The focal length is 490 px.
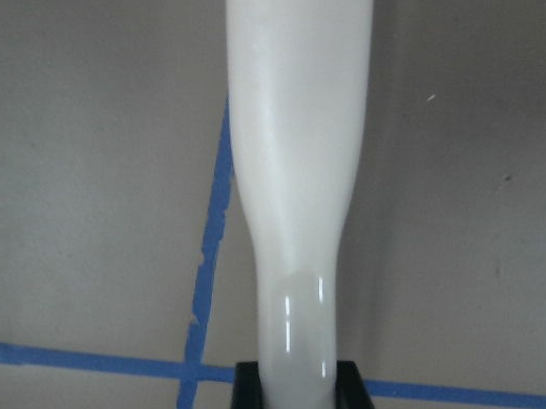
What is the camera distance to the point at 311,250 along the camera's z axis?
13.6 cm

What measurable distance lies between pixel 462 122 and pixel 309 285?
0.161 m

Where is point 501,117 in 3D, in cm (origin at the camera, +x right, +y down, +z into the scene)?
(12.0, -4.5, 25.7)

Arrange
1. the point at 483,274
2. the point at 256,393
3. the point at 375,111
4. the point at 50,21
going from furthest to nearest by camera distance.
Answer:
the point at 483,274 → the point at 375,111 → the point at 50,21 → the point at 256,393

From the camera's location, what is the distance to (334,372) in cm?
14.2

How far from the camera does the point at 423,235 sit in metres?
0.263

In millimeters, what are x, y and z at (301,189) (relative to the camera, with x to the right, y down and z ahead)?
(8, -4, 133)

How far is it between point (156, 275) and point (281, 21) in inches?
6.10

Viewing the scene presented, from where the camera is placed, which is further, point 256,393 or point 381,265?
point 381,265

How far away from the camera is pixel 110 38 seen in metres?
0.219

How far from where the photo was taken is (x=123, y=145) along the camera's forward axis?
0.751 feet

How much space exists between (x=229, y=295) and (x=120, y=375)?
7.2 centimetres

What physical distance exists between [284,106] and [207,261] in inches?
5.23

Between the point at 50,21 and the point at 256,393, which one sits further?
the point at 50,21

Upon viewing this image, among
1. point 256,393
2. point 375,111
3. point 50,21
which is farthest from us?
point 375,111

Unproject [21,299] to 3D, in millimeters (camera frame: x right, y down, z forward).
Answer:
(-124, 47, 237)

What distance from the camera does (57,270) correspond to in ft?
0.776

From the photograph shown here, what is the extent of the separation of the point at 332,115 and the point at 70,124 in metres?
0.143

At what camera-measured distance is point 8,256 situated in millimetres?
232

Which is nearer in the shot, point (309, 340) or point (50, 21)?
point (309, 340)

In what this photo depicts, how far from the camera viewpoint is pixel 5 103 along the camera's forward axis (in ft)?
0.716

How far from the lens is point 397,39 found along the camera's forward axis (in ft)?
0.788
